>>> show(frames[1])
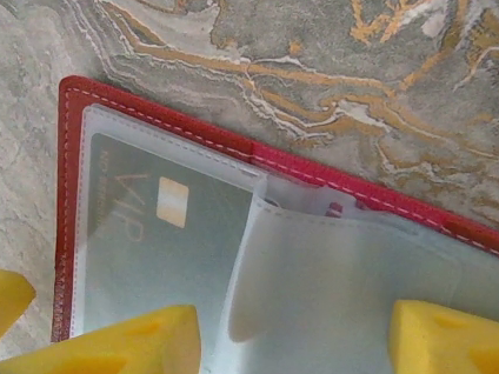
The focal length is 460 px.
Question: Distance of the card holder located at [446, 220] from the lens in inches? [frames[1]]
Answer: It's 3.4 inches away.

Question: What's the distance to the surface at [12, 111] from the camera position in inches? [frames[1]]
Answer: That's 5.9 inches.

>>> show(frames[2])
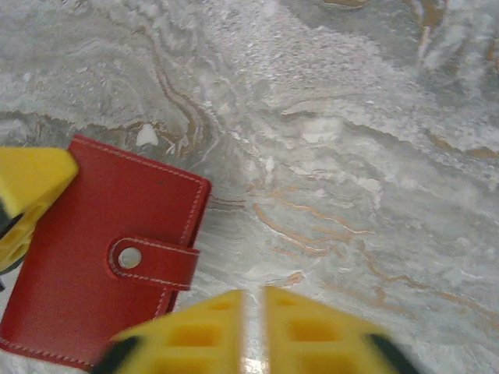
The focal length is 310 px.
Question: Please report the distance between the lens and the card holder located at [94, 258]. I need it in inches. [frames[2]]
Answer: About 5.9 inches from the camera.

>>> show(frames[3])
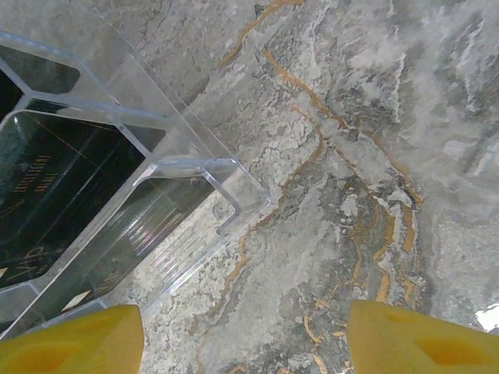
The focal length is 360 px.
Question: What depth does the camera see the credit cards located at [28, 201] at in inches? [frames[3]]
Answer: That's 4.0 inches.

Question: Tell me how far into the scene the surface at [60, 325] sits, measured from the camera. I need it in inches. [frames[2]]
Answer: It's 5.6 inches away.

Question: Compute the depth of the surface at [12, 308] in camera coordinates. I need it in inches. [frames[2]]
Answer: The surface at [12, 308] sits about 5.6 inches away.

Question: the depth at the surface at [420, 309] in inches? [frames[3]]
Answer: The surface at [420, 309] sits about 5.5 inches away.

